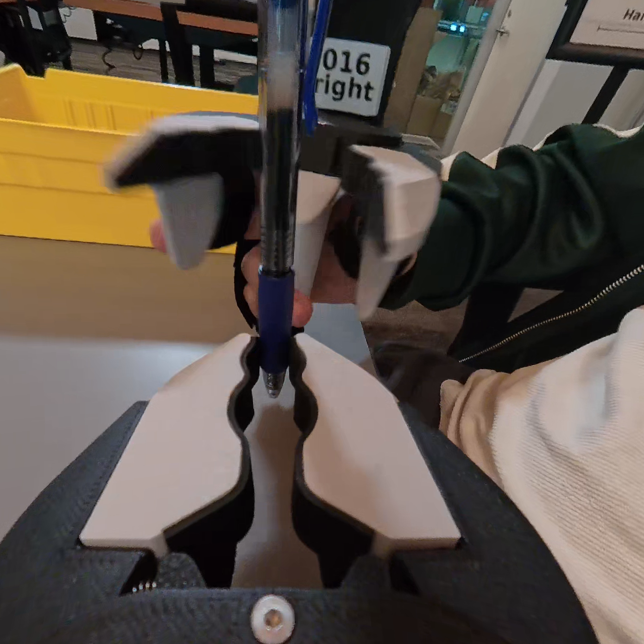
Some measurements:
Find the distance between the yellow bin at (51, 152) and the camera.
Answer: 292 millimetres
From the camera's viewpoint, is the blue pen at (277, 162) closer in than the spot at pixel (177, 535)?
Answer: no
Work out which of the green sleeve at (533, 210) and the spot at pixel (374, 489) is closer to the camera.
Answer: the spot at pixel (374, 489)
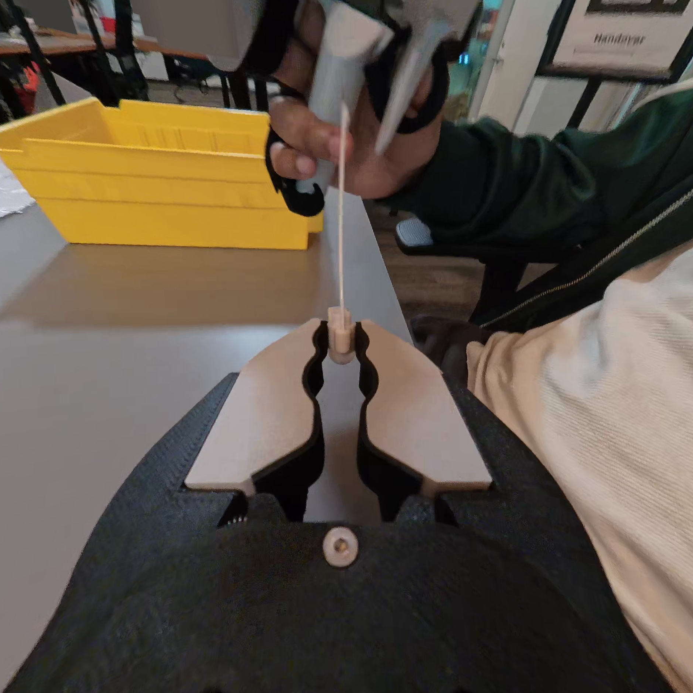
Find the distance between the grey table at (125, 373) and the camera.
Answer: 221 millimetres
From the camera's viewpoint, is the spot at pixel (419, 99) closer in than the spot at pixel (93, 315)?
Answer: yes
Work out which of the spot at pixel (56, 185) and the spot at pixel (150, 567) is closer to the camera.
Answer: the spot at pixel (150, 567)
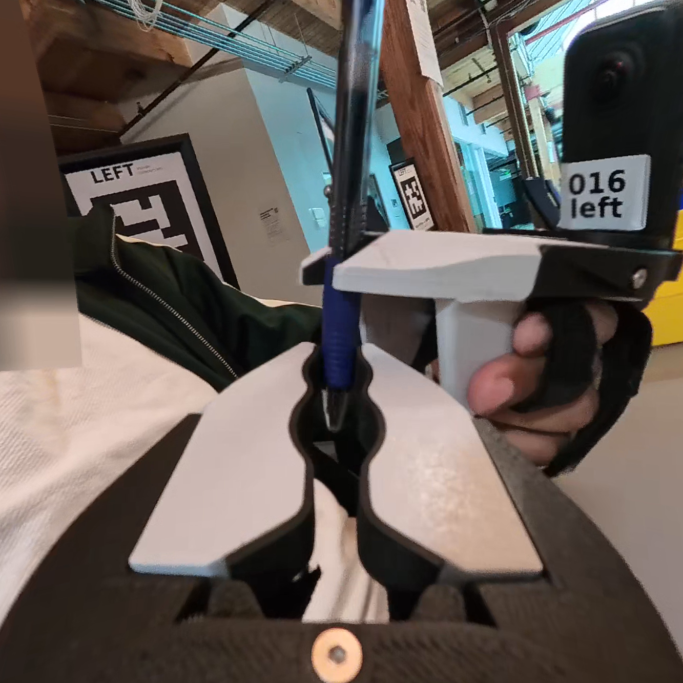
Find the distance between the pen at (353, 102) and the camera.
Answer: 106 millimetres
From the camera's viewpoint, is the spot at pixel (110, 137) closer in than the spot at pixel (312, 484)?
Answer: no
Work out which of the spot at pixel (379, 385) and the spot at pixel (599, 322) is closer to the camera.
Answer: the spot at pixel (379, 385)
